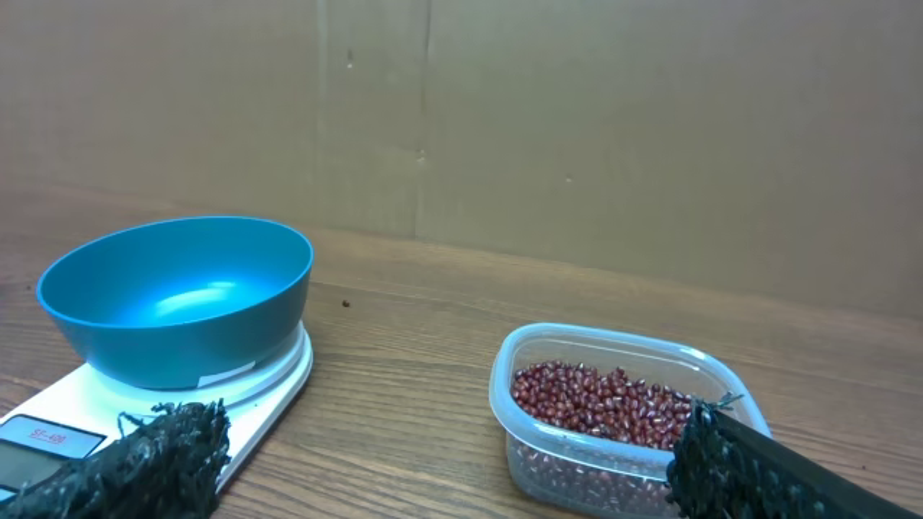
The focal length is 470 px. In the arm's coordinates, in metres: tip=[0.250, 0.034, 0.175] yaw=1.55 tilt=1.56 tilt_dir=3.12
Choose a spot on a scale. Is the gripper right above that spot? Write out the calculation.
Scale: pixel (59, 427)
Spot straight below the gripper: below the picture
Error right in the picture ≈ -0.233 m
Error up in the picture ≈ 0.141 m
Picture right, in the arm's axes = (cos(yaw), sin(yaw)) = (cos(1.55), sin(1.55)) = (0.021, 1.000)
Picture up, in the arm's axes = (-sin(yaw), cos(yaw)) = (-1.000, 0.021)
Move = error right × picture right + error up × picture up = -0.233 × (0.021, 1.000) + 0.141 × (-1.000, 0.021) = (-0.146, -0.230) m
New position = tip + move = (0.250, 0.034) + (-0.146, -0.230) = (0.104, -0.196) m
Length of the move = √((-0.146)² + (-0.230)²) = 0.272 m
Lined up (within 0.02 m)? 0.272 ≥ 0.02, so no
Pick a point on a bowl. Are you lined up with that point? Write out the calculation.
Bowl: pixel (170, 300)
Spot straight below the gripper: below the picture
Error right in the picture ≈ -0.221 m
Error up in the picture ≈ 0.251 m
Picture right, in the arm's axes = (cos(yaw), sin(yaw)) = (cos(1.55), sin(1.55)) = (0.021, 1.000)
Picture up, in the arm's axes = (-sin(yaw), cos(yaw)) = (-1.000, 0.021)
Move = error right × picture right + error up × picture up = -0.221 × (0.021, 1.000) + 0.251 × (-1.000, 0.021) = (-0.256, -0.216) m
New position = tip + move = (0.250, 0.034) + (-0.256, -0.216) = (-0.006, -0.182) m
Length of the move = √((-0.256)² + (-0.216)²) = 0.335 m
Lined up (within 0.02 m)? 0.335 ≥ 0.02, so no
